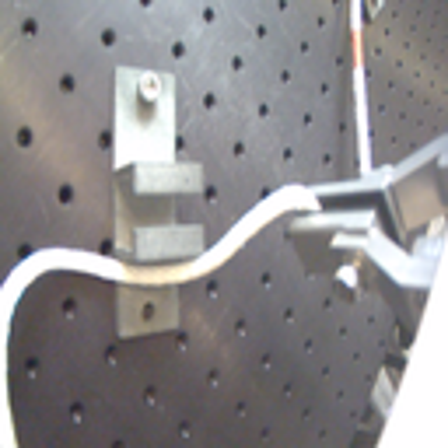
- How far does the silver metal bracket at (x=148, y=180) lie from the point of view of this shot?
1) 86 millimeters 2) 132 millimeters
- 2
